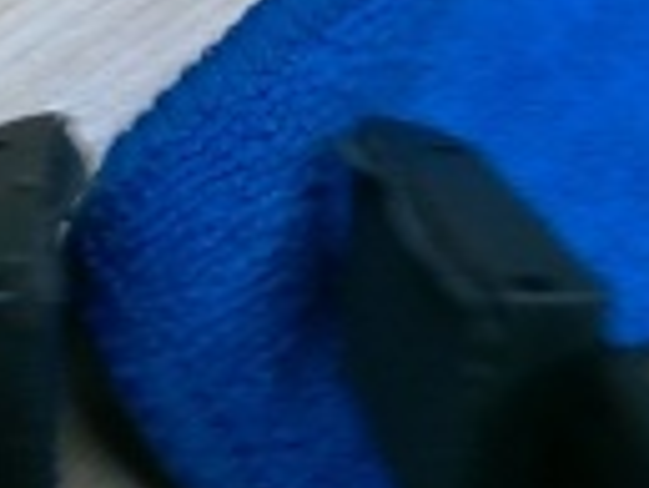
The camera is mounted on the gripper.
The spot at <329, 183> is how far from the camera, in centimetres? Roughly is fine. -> 10 centimetres
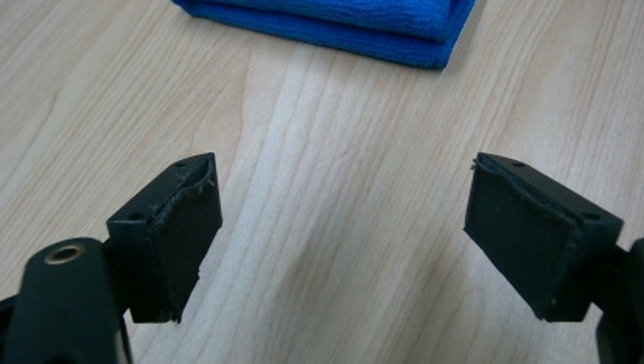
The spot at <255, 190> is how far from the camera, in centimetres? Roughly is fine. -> 14 centimetres
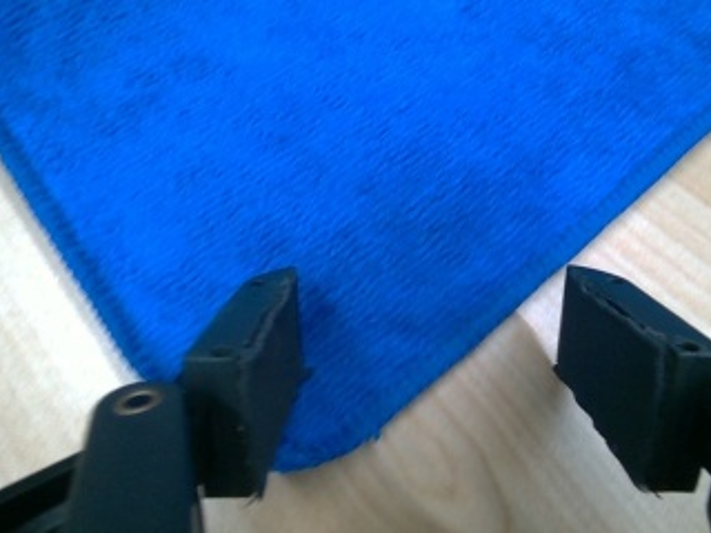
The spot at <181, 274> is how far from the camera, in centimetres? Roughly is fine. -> 10 centimetres
